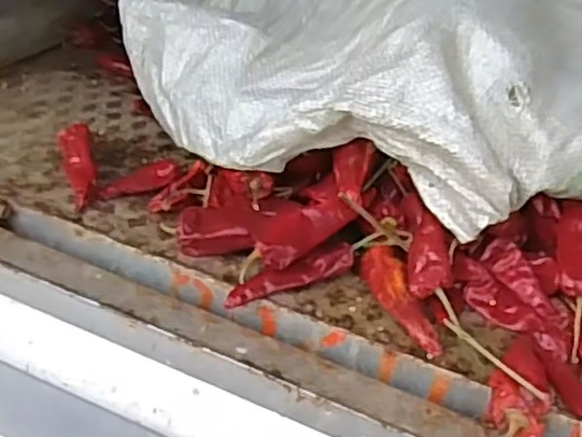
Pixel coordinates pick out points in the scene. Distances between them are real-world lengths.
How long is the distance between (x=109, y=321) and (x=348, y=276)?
0.552ft

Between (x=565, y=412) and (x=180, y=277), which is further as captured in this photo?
(x=180, y=277)

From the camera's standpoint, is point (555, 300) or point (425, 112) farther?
point (555, 300)

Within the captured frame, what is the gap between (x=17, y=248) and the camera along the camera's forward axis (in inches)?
19.56

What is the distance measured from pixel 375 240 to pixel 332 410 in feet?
0.45

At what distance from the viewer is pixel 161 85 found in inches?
21.81

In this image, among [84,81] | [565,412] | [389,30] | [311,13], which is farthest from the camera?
[84,81]

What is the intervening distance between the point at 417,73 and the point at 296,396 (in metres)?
0.21

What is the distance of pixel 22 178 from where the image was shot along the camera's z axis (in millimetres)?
552

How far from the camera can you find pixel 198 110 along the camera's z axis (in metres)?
0.53

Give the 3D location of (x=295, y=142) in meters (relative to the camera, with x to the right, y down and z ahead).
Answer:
(0.003, -0.050, 0.484)

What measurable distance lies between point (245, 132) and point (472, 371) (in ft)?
0.71

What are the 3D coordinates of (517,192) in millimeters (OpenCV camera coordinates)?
(145, -16, 463)

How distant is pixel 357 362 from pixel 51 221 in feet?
0.80

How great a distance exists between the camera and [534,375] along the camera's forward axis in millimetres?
432

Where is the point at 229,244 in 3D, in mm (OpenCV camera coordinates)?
(-41, 18, 493)

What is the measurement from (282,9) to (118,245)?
9.03 inches

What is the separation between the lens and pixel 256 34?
0.53m

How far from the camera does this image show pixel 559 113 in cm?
45.9

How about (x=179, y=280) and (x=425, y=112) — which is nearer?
(x=425, y=112)

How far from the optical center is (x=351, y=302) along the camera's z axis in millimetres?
484

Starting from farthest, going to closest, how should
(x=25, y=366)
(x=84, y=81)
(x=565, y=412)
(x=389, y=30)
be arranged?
(x=84, y=81), (x=25, y=366), (x=389, y=30), (x=565, y=412)

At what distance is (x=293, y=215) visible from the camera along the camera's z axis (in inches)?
19.37
